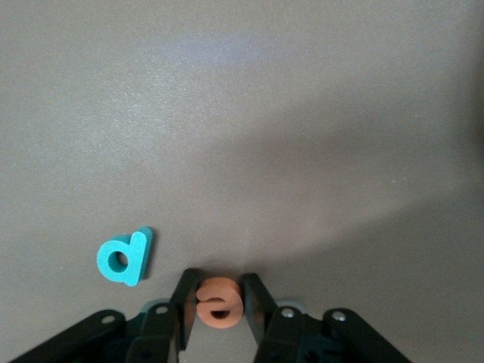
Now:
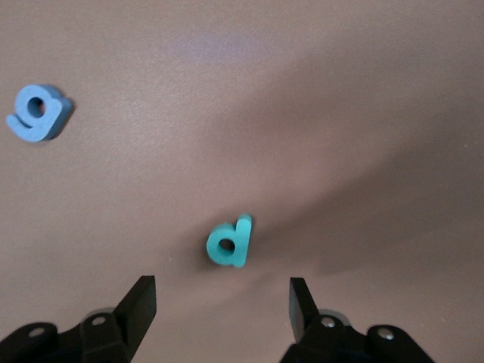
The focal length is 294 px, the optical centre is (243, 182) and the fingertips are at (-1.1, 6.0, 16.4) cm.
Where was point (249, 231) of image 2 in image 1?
[145, 247]
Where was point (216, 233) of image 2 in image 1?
[108, 244]
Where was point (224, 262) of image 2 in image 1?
[114, 278]
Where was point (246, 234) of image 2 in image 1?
[141, 250]
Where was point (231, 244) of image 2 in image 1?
[125, 258]
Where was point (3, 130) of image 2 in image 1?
out of view
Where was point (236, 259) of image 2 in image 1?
[128, 277]
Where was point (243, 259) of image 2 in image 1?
[135, 278]
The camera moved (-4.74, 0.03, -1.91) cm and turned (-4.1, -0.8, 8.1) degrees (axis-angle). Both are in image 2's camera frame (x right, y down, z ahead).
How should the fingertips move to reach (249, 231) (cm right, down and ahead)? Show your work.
Match in image 1: (145, 247)
Lens distortion: small
Corrected for the turn = (145, 247) rotated by (4.1, 0.8, -8.1) degrees = (159, 238)
Disparity in x = 159 - 249 = -90 px
Pixels from centre = 159 - 243 = -84 px
Depth = (focal length * move right - pixels from centre * move ahead) / disparity = (294 * (-4.74) - (-84) * (-1.91)) / (-90) = (-1393.56 - 160.44) / (-90) = -1554 / (-90) = 17.3 cm
Right of the camera = (x - centre x) * depth / focal length = (249 - 243) * 17.3 / 294 = 0.4 cm
Down from the camera = (y - centre y) * depth / focal length = (231 - 182) * 17.3 / 294 = 2.9 cm
Offset = (right, down, depth) - fingertips = (0.4, 2.9, 17.3) - (-1.1, 6.0, 16.4) = (1.5, -3.1, 0.9) cm
Between the fingers? no
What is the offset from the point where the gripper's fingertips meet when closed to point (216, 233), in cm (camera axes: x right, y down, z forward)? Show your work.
Match in image 1: (108, 244)
Lens distortion: small
Corrected for the turn = (108, 244) rotated by (4.1, 0.8, -8.1) degrees = (123, 240)
Disparity in x = 123 - 216 = -93 px
Pixels from centre = 123 - 243 = -120 px
Depth = (focal length * move right - pixels from centre * move ahead) / disparity = (294 * (-4.74) - (-120) * (-1.91)) / (-93) = (-1393.56 - 229.2) / (-93) = -1622.76 / (-93) = 17.4 cm
Right of the camera = (x - centre x) * depth / focal length = (216 - 243) * 17.4 / 294 = -1.6 cm
Down from the camera = (y - centre y) * depth / focal length = (233 - 182) * 17.4 / 294 = 3.0 cm
Offset = (right, down, depth) - fingertips = (-1.6, 3.0, 17.4) - (-1.1, 6.0, 16.4) = (-0.5, -3.0, 1.0) cm
Between the fingers? no
